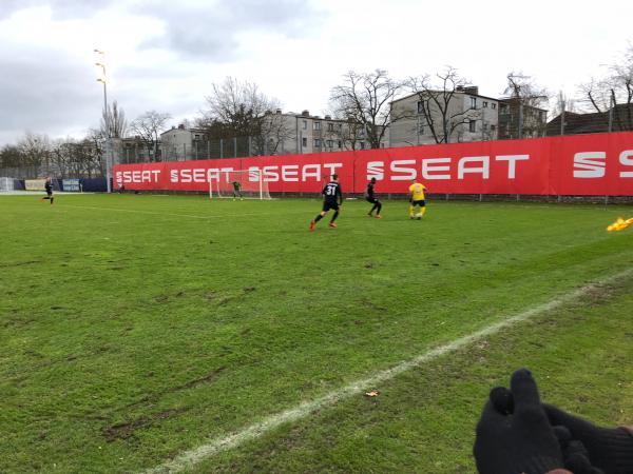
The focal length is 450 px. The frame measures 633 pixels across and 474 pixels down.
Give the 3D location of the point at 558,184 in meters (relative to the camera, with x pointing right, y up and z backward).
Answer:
(11.95, 2.58, -22.19)

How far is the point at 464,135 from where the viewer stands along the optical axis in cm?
4569

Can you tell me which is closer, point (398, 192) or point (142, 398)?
point (142, 398)

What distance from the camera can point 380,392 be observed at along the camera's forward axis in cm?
320

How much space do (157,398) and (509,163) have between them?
78.3ft

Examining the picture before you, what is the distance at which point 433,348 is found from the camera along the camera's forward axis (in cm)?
399

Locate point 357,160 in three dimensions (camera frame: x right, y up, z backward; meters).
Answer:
(2.70, 5.09, -29.94)

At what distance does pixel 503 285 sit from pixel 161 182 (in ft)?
142

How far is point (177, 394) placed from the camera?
3.21 meters

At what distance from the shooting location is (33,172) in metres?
71.4

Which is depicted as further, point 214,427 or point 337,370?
point 337,370

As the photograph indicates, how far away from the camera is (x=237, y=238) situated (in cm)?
1143

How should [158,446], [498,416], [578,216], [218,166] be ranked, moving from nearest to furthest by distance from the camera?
[498,416] → [158,446] → [578,216] → [218,166]

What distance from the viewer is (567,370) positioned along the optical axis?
3.49 metres

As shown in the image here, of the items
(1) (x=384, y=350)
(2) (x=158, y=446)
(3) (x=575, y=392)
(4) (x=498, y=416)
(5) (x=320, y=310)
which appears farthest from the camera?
(5) (x=320, y=310)

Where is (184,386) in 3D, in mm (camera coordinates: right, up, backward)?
(-982, -1108, -3336)

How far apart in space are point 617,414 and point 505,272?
4.35 meters

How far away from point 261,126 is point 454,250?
52334 millimetres

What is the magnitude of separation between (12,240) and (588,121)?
24.4 meters

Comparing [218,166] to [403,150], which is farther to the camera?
[218,166]

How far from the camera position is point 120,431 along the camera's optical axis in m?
2.75

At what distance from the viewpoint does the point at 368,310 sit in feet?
16.9

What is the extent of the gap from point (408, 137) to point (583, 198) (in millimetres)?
36786
